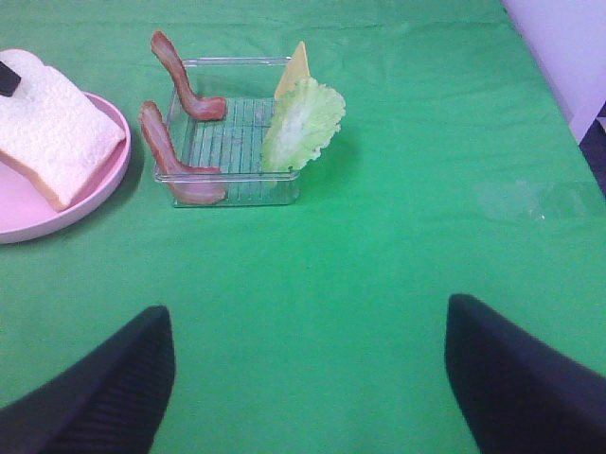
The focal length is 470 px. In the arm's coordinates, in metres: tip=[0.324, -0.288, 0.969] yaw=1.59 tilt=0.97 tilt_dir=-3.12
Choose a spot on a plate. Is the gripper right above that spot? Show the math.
Plate: at (28, 218)
Where the gripper would land: below the picture
Gap right in the picture ≈ -0.240 m
Gap up in the picture ≈ 0.200 m
Picture right, in the arm's axes = (cos(yaw), sin(yaw)) = (cos(1.59), sin(1.59)) = (-0.019, 1.000)
Picture up, in the arm's axes = (-sin(yaw), cos(yaw)) = (-1.000, -0.019)
Move = gap right × picture right + gap up × picture up = -0.240 × (-0.019, 1.000) + 0.200 × (-1.000, -0.019) = (-0.195, -0.244) m
New position = tip + move = (0.324, -0.288) + (-0.195, -0.244) = (0.129, -0.532) m
Length of the move = √((-0.195)² + (-0.244)²) = 0.312 m
Lined up (within 0.02 m)? 0.312 ≥ 0.02, so no
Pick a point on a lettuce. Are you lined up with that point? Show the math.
Lettuce: at (310, 111)
Where the gripper would land: below the picture
Gap right in the picture ≈ 0.016 m
Gap up in the picture ≈ 0.291 m
Picture right, in the arm's axes = (cos(yaw), sin(yaw)) = (cos(1.59), sin(1.59)) = (-0.019, 1.000)
Picture up, in the arm's axes = (-sin(yaw), cos(yaw)) = (-1.000, -0.019)
Move = gap right × picture right + gap up × picture up = 0.016 × (-0.019, 1.000) + 0.291 × (-1.000, -0.019) = (-0.291, 0.010) m
New position = tip + move = (0.324, -0.288) + (-0.291, 0.010) = (0.033, -0.278) m
Length of the move = √((-0.291)² + 0.010²) = 0.291 m
Lined up (within 0.02 m)? 0.291 ≥ 0.02, so no
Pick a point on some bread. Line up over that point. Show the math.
Bread: at (58, 137)
Where the gripper would land: below the picture
Gap right in the picture ≈ -0.229 m
Gap up in the picture ≈ 0.279 m
Picture right, in the arm's axes = (cos(yaw), sin(yaw)) = (cos(1.59), sin(1.59)) = (-0.019, 1.000)
Picture up, in the arm's axes = (-sin(yaw), cos(yaw)) = (-1.000, -0.019)
Move = gap right × picture right + gap up × picture up = -0.229 × (-0.019, 1.000) + 0.279 × (-1.000, -0.019) = (-0.275, -0.234) m
New position = tip + move = (0.324, -0.288) + (-0.275, -0.234) = (0.049, -0.522) m
Length of the move = √((-0.275)² + (-0.234)²) = 0.361 m
Already lined up (within 0.02 m)? 0.361 ≥ 0.02, so no
